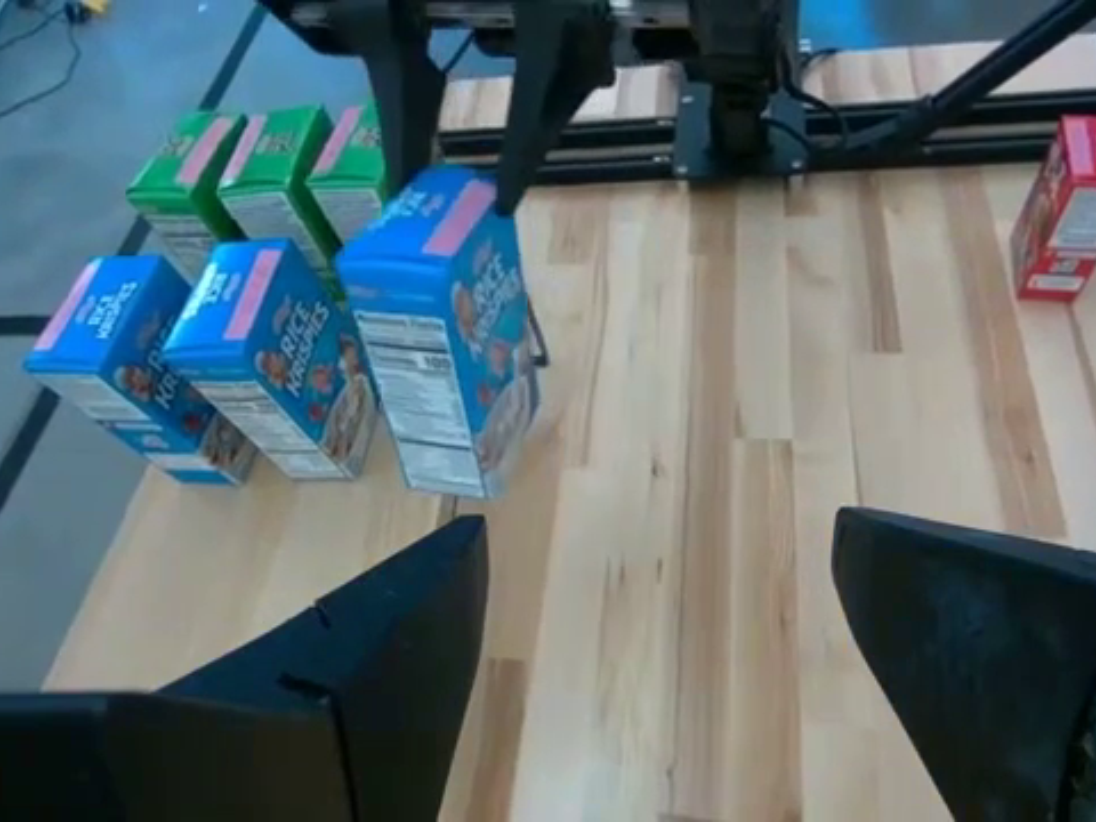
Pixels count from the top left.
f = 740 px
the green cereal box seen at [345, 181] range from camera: 37.9 cm
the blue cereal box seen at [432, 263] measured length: 13.0 cm
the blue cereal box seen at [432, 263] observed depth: 25.3 cm
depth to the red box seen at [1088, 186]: 49.7 cm
